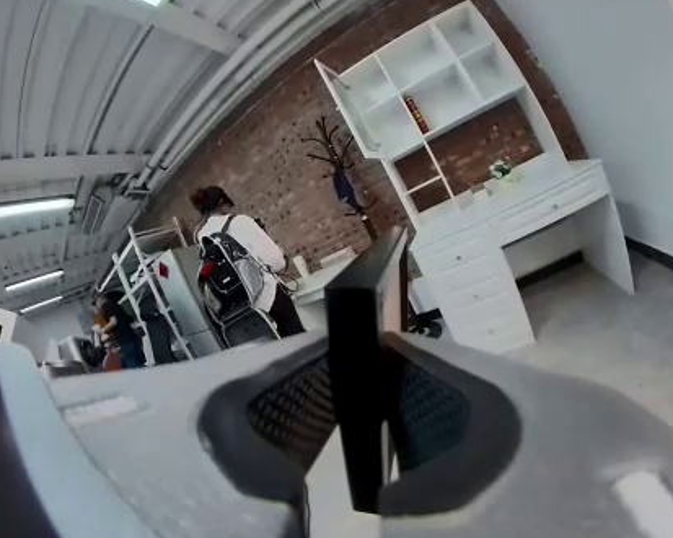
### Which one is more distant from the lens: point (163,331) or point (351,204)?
point (163,331)

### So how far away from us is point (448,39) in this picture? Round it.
1.13 m

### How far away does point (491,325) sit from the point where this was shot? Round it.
1.17 m

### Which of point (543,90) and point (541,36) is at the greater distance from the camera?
point (543,90)

